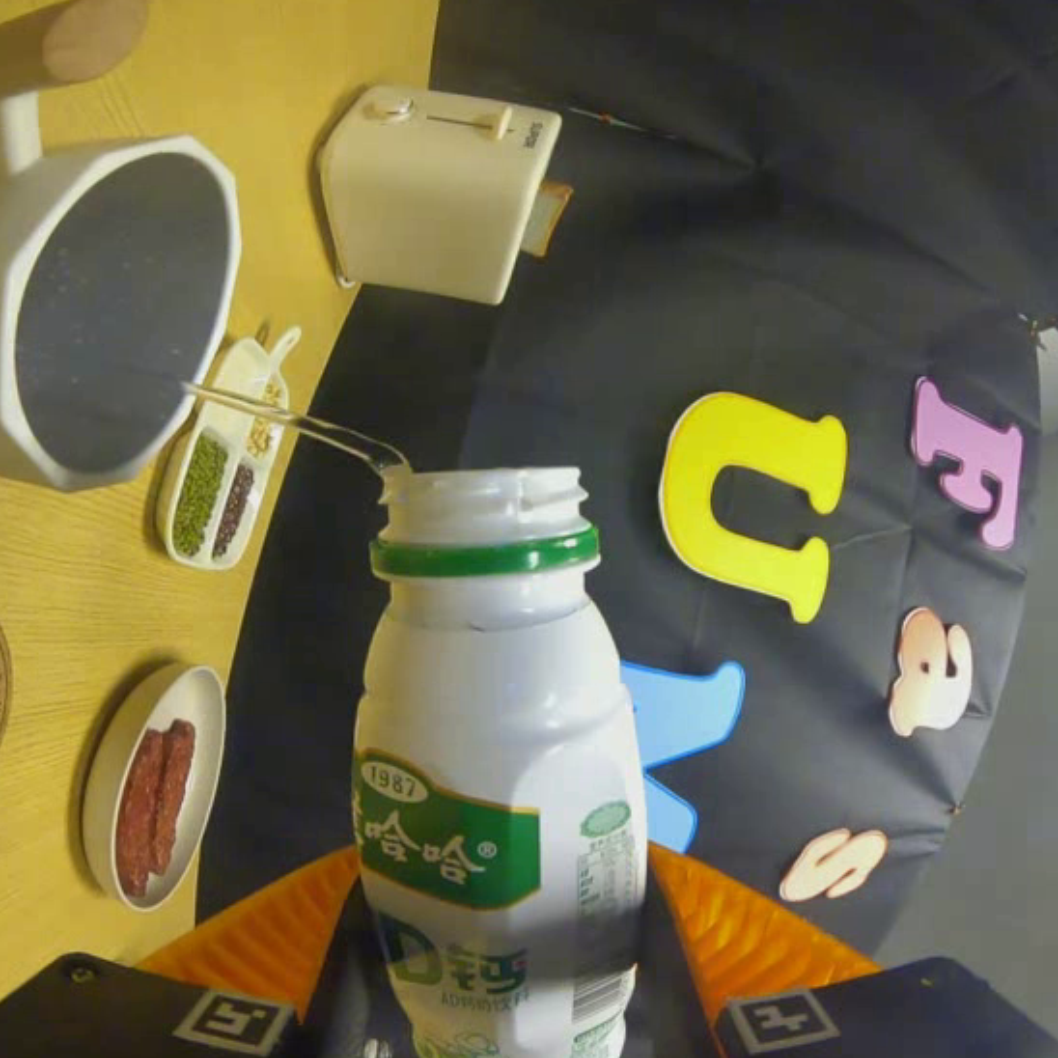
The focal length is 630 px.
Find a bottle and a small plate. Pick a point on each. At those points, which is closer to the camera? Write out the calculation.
Bottle: pixel (497, 800), depth ≈ 8.6 cm
Small plate: pixel (180, 694), depth ≈ 35.0 cm
Compare the depths: 8.6 < 35.0
Closer to the camera: bottle
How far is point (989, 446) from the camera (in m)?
0.720
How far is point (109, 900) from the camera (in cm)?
29.4
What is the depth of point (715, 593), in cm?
63.1
